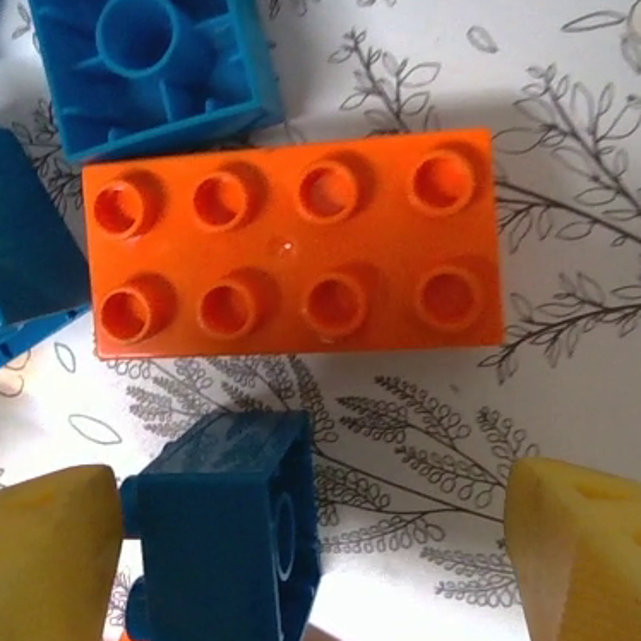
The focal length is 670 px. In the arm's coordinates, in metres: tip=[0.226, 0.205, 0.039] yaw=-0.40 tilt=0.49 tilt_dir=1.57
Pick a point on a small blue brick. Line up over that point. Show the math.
Small blue brick: at (218, 521)
Spot straight below the gripper: (341, 438)
Error right in the image ≈ -0.012 m
Error up in the image ≈ -0.003 m
Image right, in the arm's axes = (cos(yaw), sin(yaw)) = (cos(-0.40), sin(-0.40)) = (0.921, -0.389)
Image up, in the arm's axes = (-sin(yaw), cos(yaw)) = (0.389, 0.921)
Move = error right × image right + error up × image up = -0.012 × (0.921, -0.389) + (-0.003) × (0.389, 0.921) = (-0.012, 0.002) m
New position = tip + move = (0.226, 0.205) + (-0.012, 0.002) = (0.214, 0.207) m
Distance to move = √((-0.012)² + 0.002²) = 0.012 m
Lined up already (within 0.02 m)? 0.012 < 0.02, so yes
